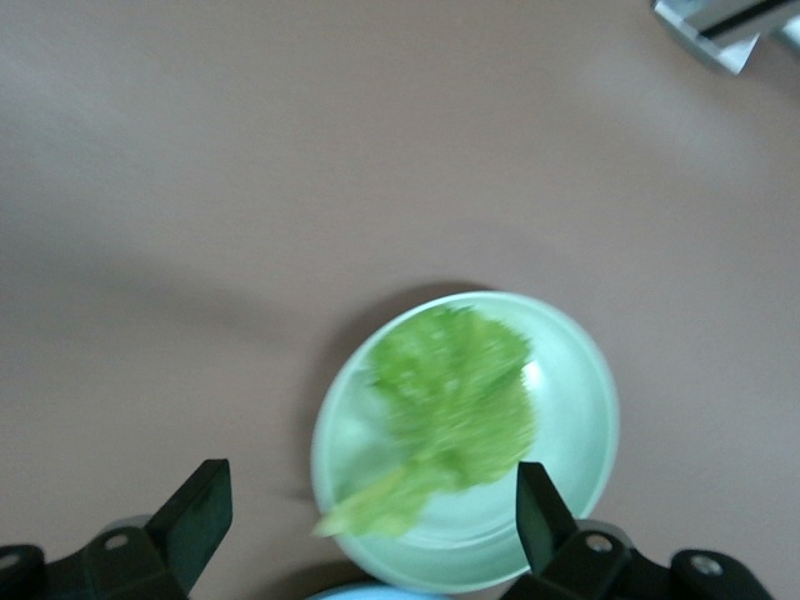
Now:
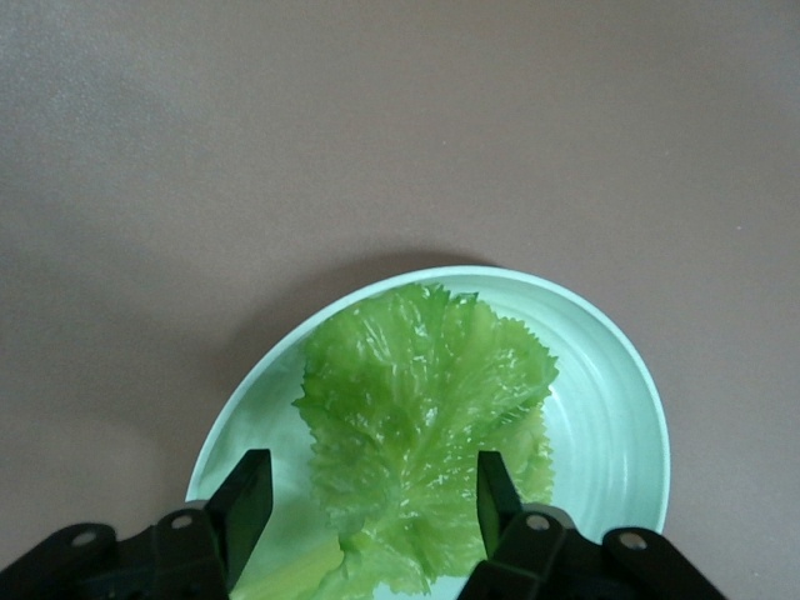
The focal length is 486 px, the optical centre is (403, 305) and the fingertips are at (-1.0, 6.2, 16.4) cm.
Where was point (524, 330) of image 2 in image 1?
[503, 326]
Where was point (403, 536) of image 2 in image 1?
[444, 459]
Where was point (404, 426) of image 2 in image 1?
[435, 392]
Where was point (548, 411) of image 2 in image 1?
[526, 375]
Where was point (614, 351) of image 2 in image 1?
[565, 332]
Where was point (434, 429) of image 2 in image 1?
[454, 392]
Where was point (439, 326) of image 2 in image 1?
[450, 333]
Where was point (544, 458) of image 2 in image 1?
[525, 405]
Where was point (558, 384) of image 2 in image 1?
[531, 357]
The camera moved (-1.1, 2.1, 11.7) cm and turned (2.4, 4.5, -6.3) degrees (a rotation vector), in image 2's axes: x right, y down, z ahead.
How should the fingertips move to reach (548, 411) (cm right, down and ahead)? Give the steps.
Match in image 1: (526, 375)
Lens distortion: small
Corrected for the turn = (526, 375) rotated by (-2.4, -4.5, 6.3) degrees = (478, 406)
Parallax in x = 478 − 548 = -70 px
Pixels from centre = 478 − 403 = 75 px
Depth = (focal length × move right − pixels from centre × move ahead) / parallax = (486 × (-1.1) − 75 × 11.7) / (-70) = (-534.6 − 877.5) / (-70) = -1412.1 / (-70) = 20.2 cm
Right of the camera = (x − centre x) × depth / focal length = (548 − 403) × 20.2 / 486 = 6.0 cm
Down from the camera = (y − centre y) × depth / focal length = (411 − 305) × 20.2 / 486 = 4.4 cm
Offset = (right, down, depth) − fingertips = (6.0, 4.4, 20.2) − (-1.0, 6.2, 16.4) = (7.0, -1.8, 3.8) cm
If I closed now, would that point be between the fingertips? no
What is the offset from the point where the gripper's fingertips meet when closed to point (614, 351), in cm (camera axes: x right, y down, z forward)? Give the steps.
Match in image 1: (565, 332)
Lens distortion: small
Corrected for the turn = (565, 332) rotated by (-2.4, -4.5, 6.3) degrees = (519, 367)
Parallax in x = 519 − 614 = -95 px
Pixels from centre = 519 − 403 = 116 px
Depth = (focal length × move right − pixels from centre × move ahead) / parallax = (486 × (-1.1) − 116 × 11.7) / (-95) = (-534.6 − 1357.2) / (-95) = -1891.8 / (-95) = 19.9 cm
Right of the camera = (x − centre x) × depth / focal length = (614 − 403) × 19.9 / 486 = 8.6 cm
Down from the camera = (y − centre y) × depth / focal length = (351 − 305) × 19.9 / 486 = 1.9 cm
Offset = (right, down, depth) − fingertips = (8.6, 1.9, 19.9) − (-1.0, 6.2, 16.4) = (9.6, -4.3, 3.5) cm
If I closed now, would that point be between the fingertips? no
